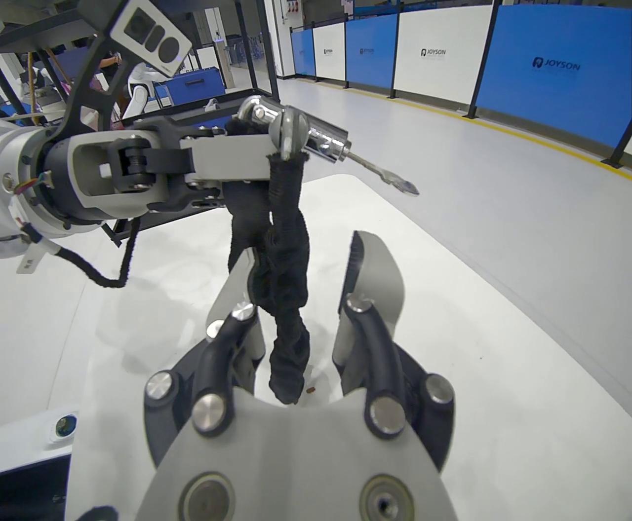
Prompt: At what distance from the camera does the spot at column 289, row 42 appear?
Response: 175.6 inches

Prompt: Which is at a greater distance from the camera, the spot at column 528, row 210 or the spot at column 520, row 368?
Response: The spot at column 528, row 210

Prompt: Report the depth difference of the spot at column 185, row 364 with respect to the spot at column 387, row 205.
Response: -17.6 inches

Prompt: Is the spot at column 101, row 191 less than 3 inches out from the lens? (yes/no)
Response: No

